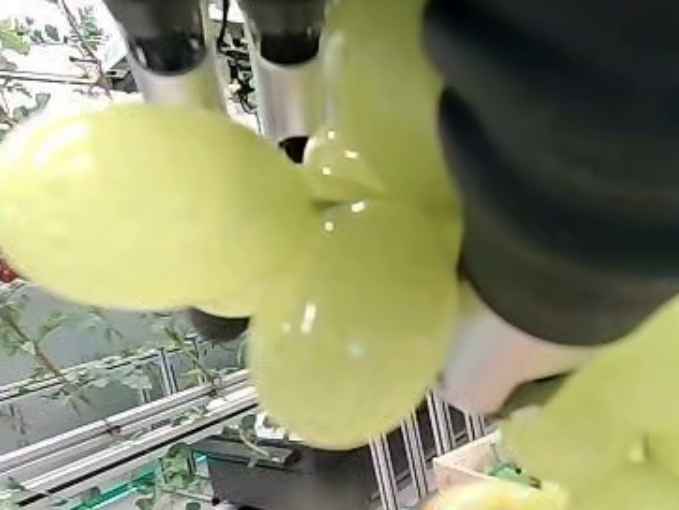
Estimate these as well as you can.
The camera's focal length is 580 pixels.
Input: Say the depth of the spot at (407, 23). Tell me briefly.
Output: Relative to the camera, the spot at (407, 23) sits at a depth of 6.9 cm.
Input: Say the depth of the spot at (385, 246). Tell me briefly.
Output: Relative to the camera, the spot at (385, 246) sits at a depth of 7.4 cm.
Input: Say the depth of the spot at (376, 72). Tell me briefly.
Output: Relative to the camera, the spot at (376, 72) sits at a depth of 7.3 cm.
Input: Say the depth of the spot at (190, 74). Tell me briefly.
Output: Relative to the camera, the spot at (190, 74) sits at a depth of 10.7 cm.
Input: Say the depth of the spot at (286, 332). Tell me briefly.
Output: Relative to the camera, the spot at (286, 332) sits at a depth of 7.4 cm.
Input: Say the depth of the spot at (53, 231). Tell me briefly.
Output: Relative to the camera, the spot at (53, 231) sits at a depth of 7.5 cm.
